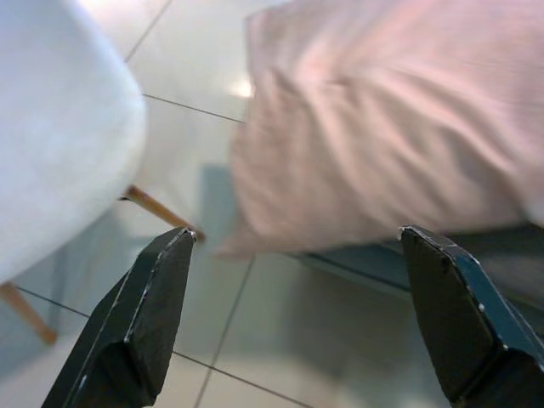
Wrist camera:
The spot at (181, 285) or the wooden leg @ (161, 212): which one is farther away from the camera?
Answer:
The wooden leg @ (161, 212).
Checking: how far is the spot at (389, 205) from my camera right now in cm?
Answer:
Approx. 23.3 cm.
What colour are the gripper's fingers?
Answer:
Black
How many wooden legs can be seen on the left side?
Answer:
Two
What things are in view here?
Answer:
A rounded white seat or tabletop on wooden legs, a draped pinkish cloth, a tiled floor and two gripper fingers.
